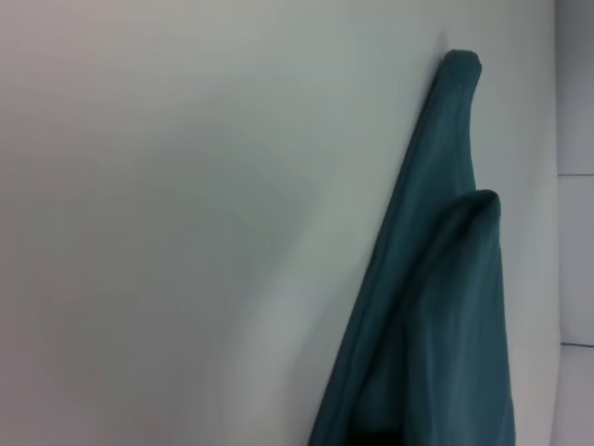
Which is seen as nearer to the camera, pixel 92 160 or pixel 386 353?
pixel 92 160

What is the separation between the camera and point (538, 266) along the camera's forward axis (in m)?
0.773

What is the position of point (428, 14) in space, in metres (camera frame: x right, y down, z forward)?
(0.059, -0.094, 0.288)

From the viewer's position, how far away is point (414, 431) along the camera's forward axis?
0.204m

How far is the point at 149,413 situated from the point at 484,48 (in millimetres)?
365

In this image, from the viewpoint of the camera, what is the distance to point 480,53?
40.5 centimetres

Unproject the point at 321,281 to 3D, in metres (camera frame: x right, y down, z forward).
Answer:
(0.007, 0.017, 0.187)

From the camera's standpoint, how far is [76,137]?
98mm

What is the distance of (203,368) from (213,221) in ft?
0.100

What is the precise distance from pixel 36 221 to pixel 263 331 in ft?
0.245

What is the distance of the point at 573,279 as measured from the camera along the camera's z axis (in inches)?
42.77

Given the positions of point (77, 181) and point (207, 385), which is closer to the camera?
point (77, 181)

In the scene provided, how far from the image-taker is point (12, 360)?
0.088 meters

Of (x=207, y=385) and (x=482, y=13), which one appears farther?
(x=482, y=13)

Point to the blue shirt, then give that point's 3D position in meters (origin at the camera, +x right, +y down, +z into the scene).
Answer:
[435, 310], at (0.050, 0.032, 0.232)

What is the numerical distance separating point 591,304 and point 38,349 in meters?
1.150

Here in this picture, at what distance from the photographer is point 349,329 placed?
20.8cm

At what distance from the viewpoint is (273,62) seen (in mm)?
155
